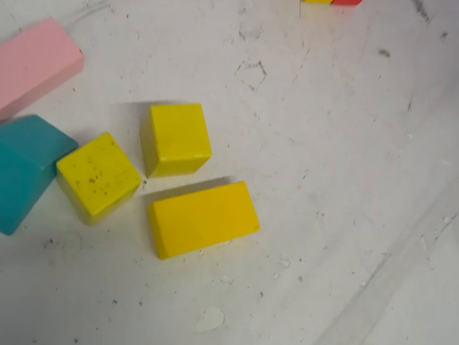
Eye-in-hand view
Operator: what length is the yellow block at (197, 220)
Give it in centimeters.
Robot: 6 cm or so.
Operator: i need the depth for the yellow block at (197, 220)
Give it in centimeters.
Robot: The camera is 19 cm from the yellow block at (197, 220).
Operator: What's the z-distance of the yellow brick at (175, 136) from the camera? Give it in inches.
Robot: The depth is 7 in.
